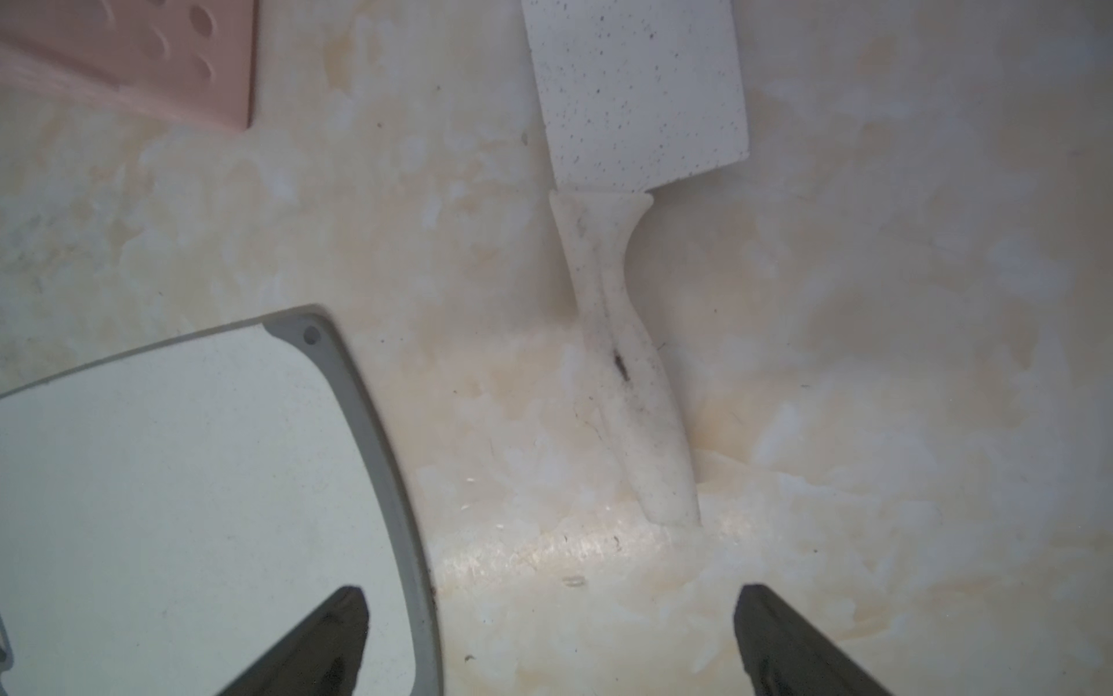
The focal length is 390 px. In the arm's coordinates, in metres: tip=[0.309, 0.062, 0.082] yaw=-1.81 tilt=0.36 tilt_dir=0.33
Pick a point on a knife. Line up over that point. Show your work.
Knife: pixel (596, 253)
Where the gripper would land: (586, 464)
Offset right in the picture ≈ 0.004 m
Offset up in the picture ≈ 0.077 m
Picture right, in the arm's axes = (cos(yaw), sin(yaw)) = (cos(-1.81), sin(-1.81)) = (-0.237, -0.972)
Picture up, in the arm's axes = (-sin(yaw), cos(yaw)) = (0.972, -0.237)
Move = offset right × picture right + offset up × picture up = 0.004 × (-0.237, -0.972) + 0.077 × (0.972, -0.237) = (0.074, -0.022) m
New position = tip + move = (0.309, 0.062) + (0.074, -0.022) = (0.383, 0.040) m
Distance to move = √(0.074² + (-0.022)²) = 0.077 m
Lined up before moving (within 0.02 m)? 0.077 ≥ 0.02, so no
